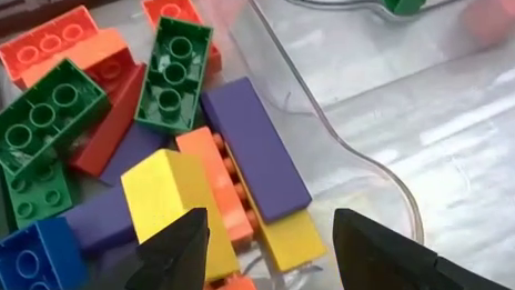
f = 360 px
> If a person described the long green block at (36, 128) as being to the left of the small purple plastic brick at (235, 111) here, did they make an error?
no
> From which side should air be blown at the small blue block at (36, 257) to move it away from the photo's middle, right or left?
right
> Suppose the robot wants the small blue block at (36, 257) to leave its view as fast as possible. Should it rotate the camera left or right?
right
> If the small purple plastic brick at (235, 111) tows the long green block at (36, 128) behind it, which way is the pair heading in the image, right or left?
right
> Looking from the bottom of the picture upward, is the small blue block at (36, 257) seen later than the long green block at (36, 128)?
no
